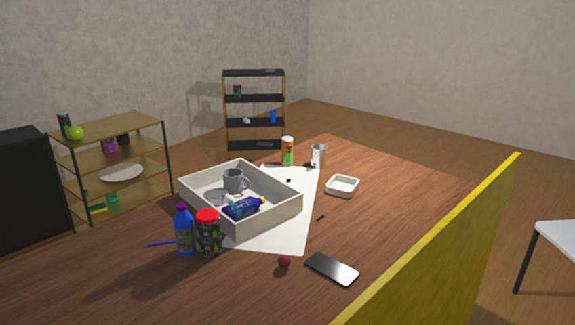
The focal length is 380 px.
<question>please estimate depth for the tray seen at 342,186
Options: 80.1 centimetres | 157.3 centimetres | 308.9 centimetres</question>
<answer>157.3 centimetres</answer>
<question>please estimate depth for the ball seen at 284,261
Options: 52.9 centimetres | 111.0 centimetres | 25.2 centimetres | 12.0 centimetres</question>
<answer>111.0 centimetres</answer>
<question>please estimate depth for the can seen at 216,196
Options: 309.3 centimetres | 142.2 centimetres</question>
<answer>142.2 centimetres</answer>
